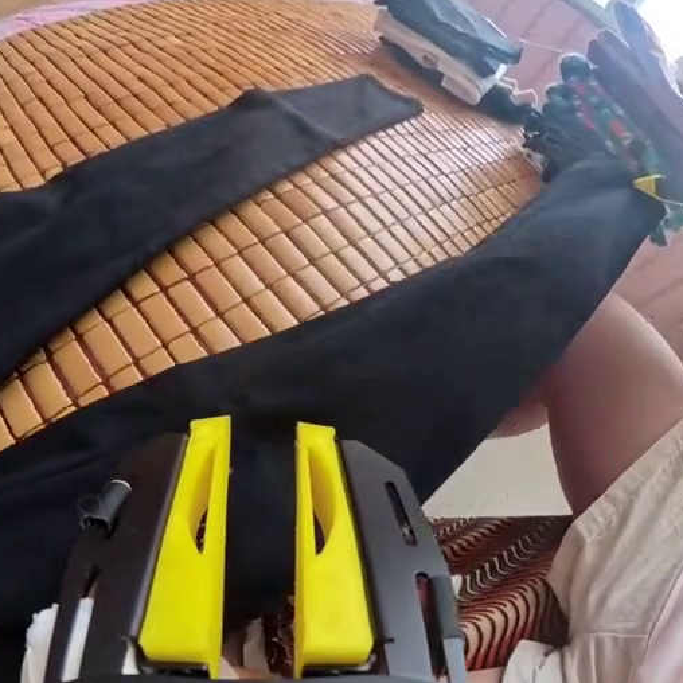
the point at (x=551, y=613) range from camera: 26 cm
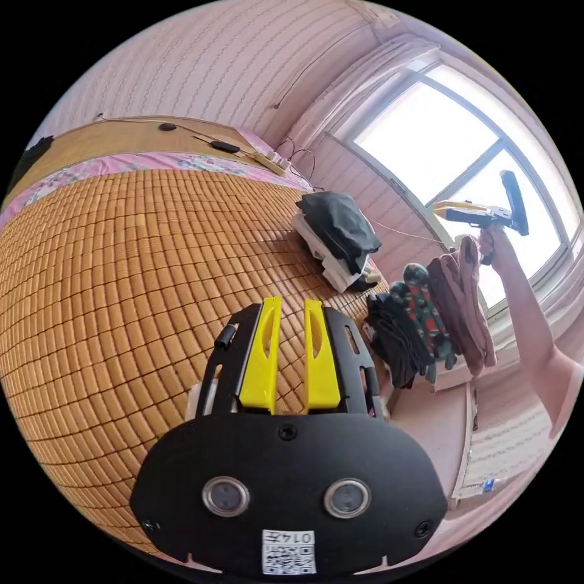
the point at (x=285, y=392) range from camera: 27 cm
